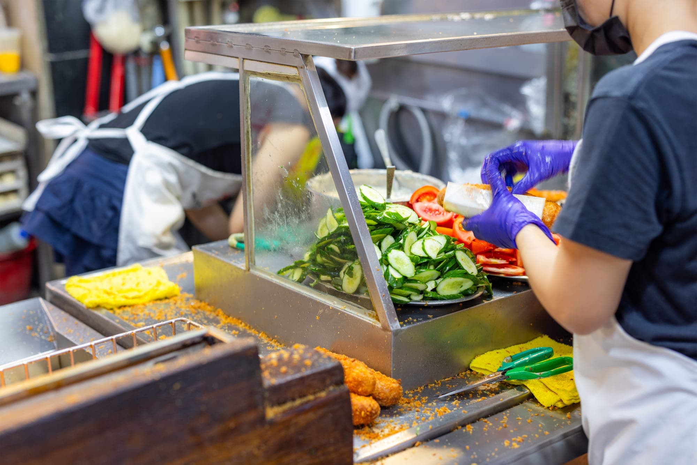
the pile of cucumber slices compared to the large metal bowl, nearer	pile of cucumber slices
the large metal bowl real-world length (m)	0.24
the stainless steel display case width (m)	0.64
